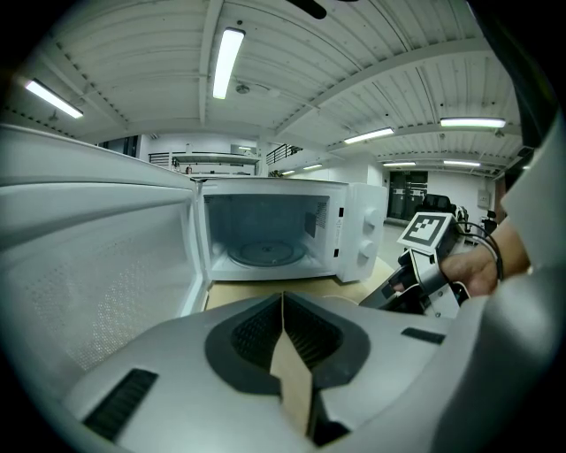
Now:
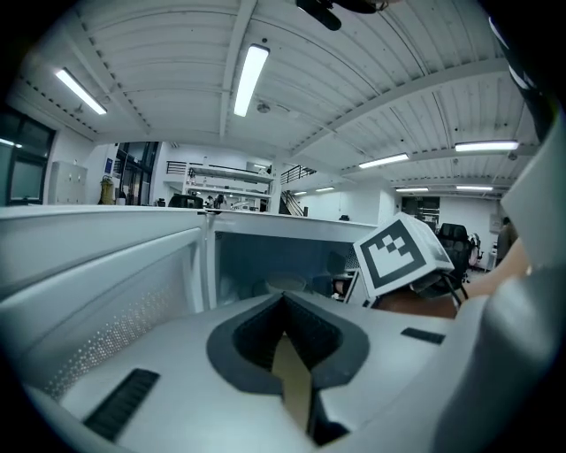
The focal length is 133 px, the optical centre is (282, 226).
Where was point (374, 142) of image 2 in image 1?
[359, 116]
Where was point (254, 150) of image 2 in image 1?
[237, 132]
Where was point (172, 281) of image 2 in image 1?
[174, 227]
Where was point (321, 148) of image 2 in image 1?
[305, 125]
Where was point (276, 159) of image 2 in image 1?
[260, 139]
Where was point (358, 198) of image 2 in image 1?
[346, 174]
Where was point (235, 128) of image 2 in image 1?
[215, 112]
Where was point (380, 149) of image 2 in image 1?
[365, 123]
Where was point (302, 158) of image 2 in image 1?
[286, 136]
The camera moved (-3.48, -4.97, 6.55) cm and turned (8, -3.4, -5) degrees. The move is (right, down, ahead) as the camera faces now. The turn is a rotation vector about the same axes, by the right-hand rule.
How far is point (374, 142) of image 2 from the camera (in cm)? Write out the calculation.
Same point in image 1: (359, 116)
Lens distortion: too large to triangulate
Depth by eye ≈ 241.9 cm
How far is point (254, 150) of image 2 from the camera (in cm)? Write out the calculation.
Same point in image 1: (237, 132)
Lens distortion: too large to triangulate
Depth by eye ≈ 312.6 cm
